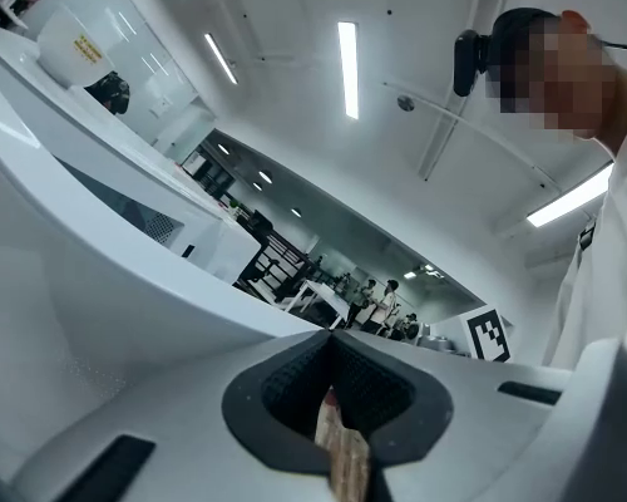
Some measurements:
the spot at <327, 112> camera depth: 3.22 meters
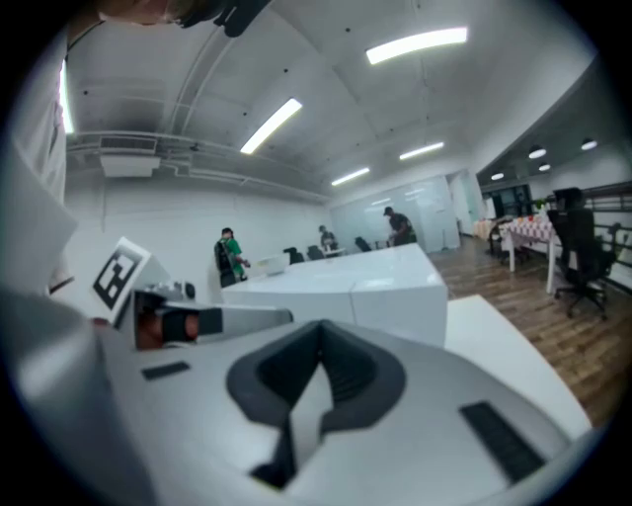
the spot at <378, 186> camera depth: 4.76 meters
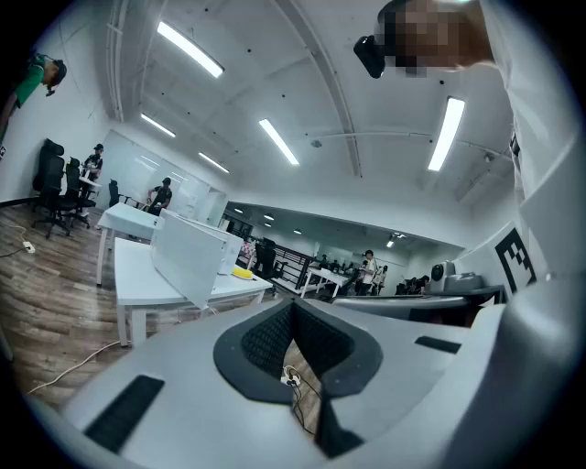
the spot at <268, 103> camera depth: 2.29 meters
